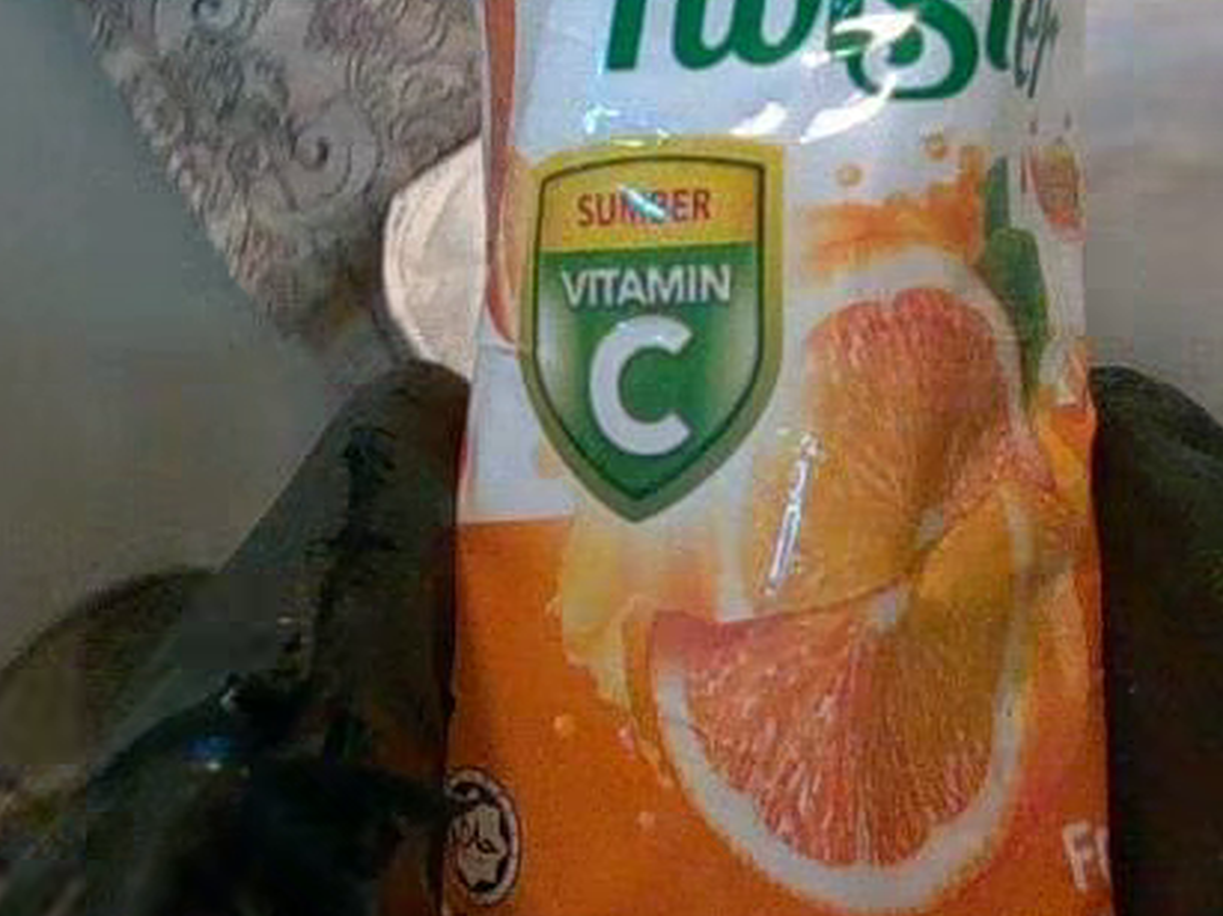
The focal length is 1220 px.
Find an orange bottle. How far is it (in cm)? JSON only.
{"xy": [781, 780], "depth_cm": 6.6}
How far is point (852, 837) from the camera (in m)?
0.07
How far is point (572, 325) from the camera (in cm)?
7.2
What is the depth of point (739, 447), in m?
0.07
